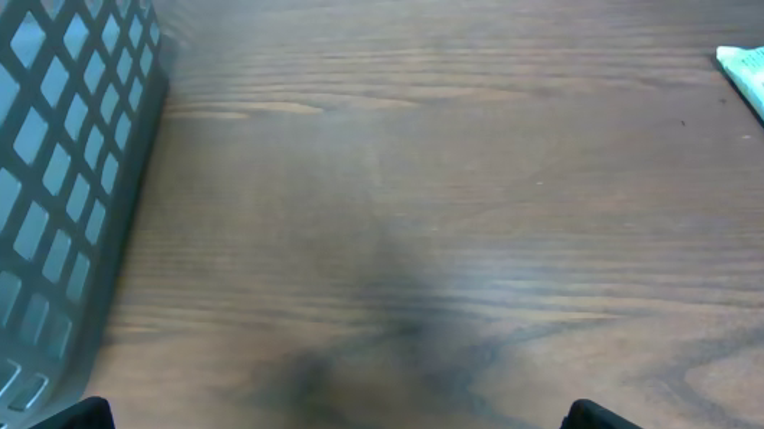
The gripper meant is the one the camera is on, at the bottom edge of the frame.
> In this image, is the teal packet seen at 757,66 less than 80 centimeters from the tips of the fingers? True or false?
True.
